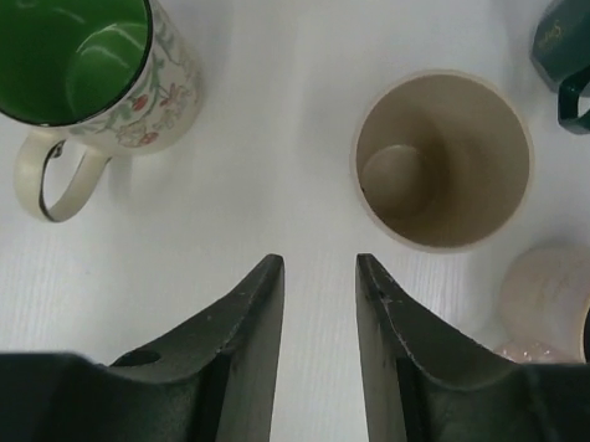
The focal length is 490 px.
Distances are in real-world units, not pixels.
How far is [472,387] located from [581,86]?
0.325m

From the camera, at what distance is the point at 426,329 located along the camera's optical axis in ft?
0.291

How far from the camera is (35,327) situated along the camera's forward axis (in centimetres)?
36.2

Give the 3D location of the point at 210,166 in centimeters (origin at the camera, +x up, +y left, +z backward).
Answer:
(3.9, 6.1, -35.7)

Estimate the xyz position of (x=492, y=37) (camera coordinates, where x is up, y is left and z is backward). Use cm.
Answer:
(13.7, -14.8, -34.8)

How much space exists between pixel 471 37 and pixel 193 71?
204 mm

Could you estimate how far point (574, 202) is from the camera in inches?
13.51

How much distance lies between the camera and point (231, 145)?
357 millimetres

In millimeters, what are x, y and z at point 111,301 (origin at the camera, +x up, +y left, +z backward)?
(-57, 130, -359)

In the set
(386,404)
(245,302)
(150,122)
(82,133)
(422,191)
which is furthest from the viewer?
(422,191)

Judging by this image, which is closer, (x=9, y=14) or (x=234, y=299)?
(x=234, y=299)

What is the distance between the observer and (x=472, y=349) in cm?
7.9

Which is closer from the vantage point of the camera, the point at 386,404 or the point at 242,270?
the point at 386,404

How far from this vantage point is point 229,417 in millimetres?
67

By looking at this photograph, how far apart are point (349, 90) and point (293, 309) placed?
6.48 inches

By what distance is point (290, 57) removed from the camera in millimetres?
355

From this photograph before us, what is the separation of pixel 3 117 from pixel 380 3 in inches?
11.46

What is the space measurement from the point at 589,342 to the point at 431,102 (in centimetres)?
22.0

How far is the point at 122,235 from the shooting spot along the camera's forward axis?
35.9 centimetres

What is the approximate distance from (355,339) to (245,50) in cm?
22.6

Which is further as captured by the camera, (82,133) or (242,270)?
(242,270)

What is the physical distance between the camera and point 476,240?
225mm

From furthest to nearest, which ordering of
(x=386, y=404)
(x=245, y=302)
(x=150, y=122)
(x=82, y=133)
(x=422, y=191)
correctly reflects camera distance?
(x=422, y=191), (x=150, y=122), (x=82, y=133), (x=245, y=302), (x=386, y=404)
